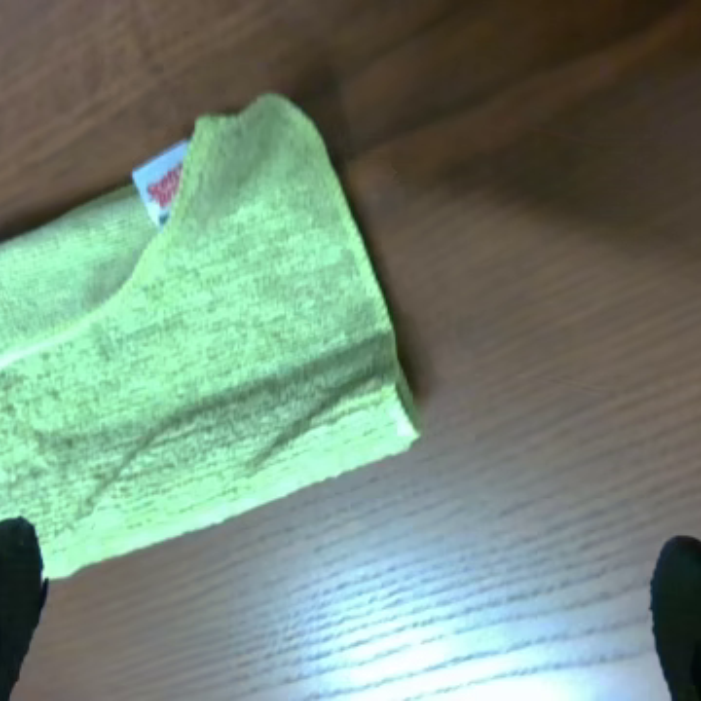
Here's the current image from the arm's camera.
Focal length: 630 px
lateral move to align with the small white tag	left by 0.063 meters
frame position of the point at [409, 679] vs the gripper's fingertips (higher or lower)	lower
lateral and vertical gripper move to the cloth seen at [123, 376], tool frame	left by 0.080 meters, down by 0.032 meters
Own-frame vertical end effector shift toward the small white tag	up
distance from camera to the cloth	0.226 meters
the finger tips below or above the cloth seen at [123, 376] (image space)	below
